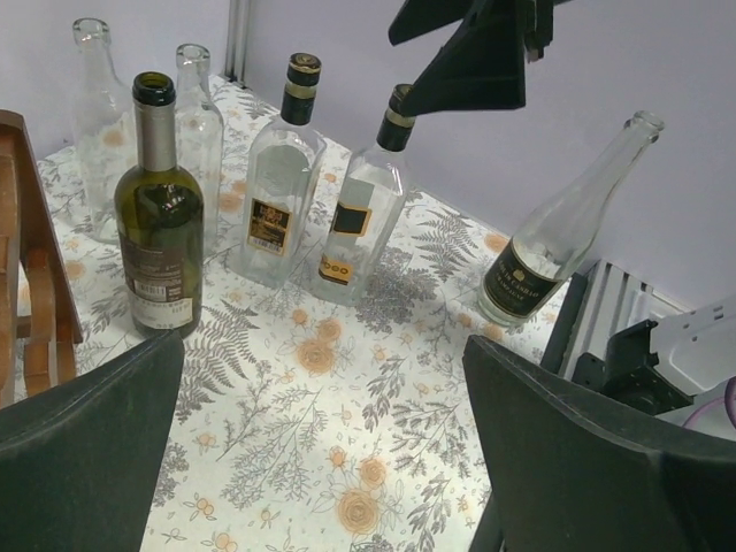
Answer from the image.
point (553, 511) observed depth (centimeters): 9
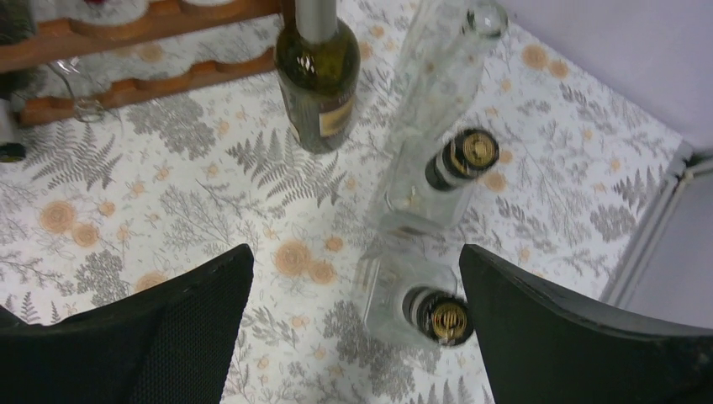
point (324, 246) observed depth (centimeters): 47
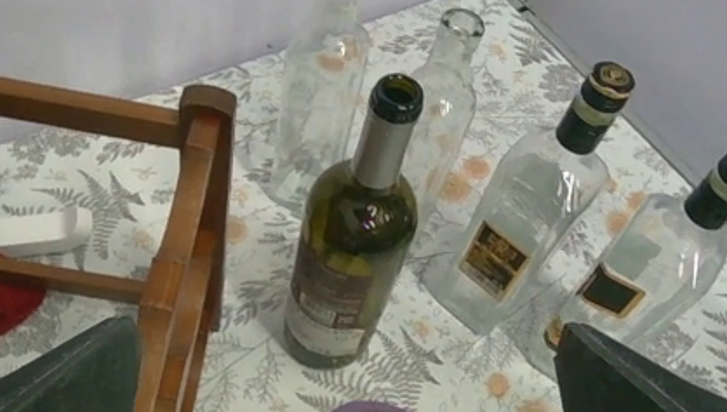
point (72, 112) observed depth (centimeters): 41
